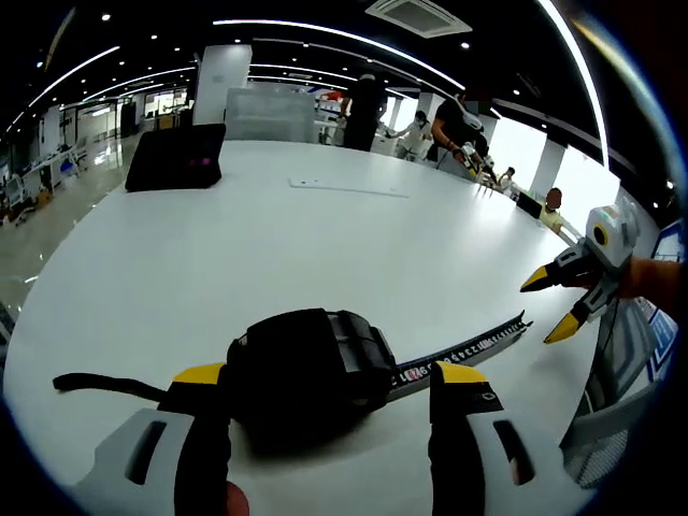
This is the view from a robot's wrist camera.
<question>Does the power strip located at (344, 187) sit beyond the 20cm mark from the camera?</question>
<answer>yes</answer>
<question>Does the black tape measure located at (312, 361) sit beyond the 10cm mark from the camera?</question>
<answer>no</answer>
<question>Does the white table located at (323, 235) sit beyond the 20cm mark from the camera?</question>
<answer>yes</answer>
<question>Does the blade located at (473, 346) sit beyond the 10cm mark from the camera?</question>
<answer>yes</answer>
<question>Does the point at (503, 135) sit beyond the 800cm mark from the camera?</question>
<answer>no</answer>
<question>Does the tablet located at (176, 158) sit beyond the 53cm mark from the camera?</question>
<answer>no</answer>
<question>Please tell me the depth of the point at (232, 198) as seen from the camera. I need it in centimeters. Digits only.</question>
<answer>36.2</answer>
